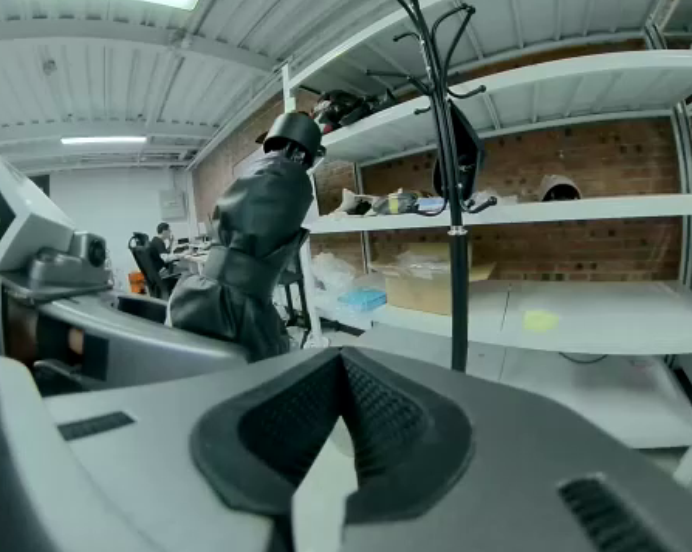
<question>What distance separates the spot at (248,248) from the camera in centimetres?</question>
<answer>12.1 cm</answer>
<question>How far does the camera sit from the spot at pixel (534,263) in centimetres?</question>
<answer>108.7 cm</answer>
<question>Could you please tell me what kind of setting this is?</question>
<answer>An indoor workshop or office space</answer>
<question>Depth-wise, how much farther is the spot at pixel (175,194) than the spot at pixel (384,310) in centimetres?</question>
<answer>330.4 cm</answer>
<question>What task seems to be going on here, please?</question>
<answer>No clear manipulation task is visible</answer>
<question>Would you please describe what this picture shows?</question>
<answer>A wide-angle view over grey and black robot equipment shows a black-covered robot arm, a black coat rack, and white shelves against a brick wall, with a person seated in the background.</answer>
